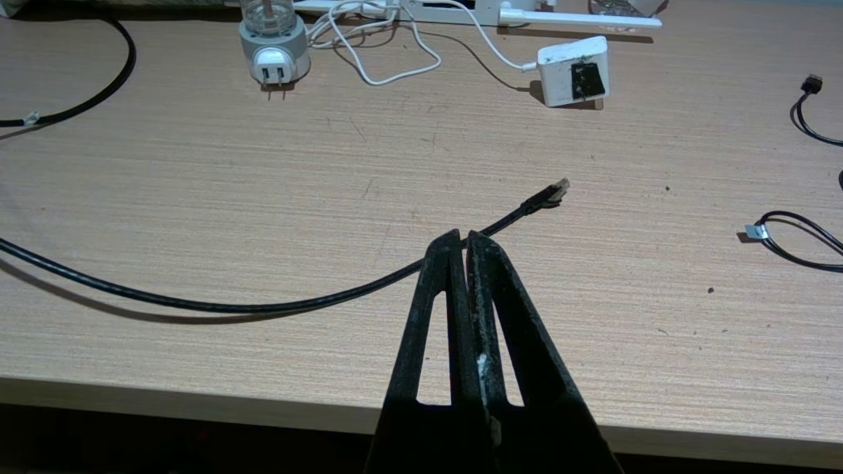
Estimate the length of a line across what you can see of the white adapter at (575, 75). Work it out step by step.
True size ≈ 5.0 cm
Opposite edges: (570, 43), (579, 101)
Size in pixels = sqrt((579 - 570)^2 + (101 - 43)^2) = 59 px
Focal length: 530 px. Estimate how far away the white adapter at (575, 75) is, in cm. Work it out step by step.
Depth = focal length * true size / size in pixels = 530 * 5.0 / 59 = 44.9 cm
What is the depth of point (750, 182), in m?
0.432
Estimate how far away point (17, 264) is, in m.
0.344
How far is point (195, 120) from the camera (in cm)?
44.3
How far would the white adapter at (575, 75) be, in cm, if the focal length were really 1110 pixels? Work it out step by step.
Depth = focal length * true size / size in pixels = 1110 * 5.0 / 59 = 94.1 cm
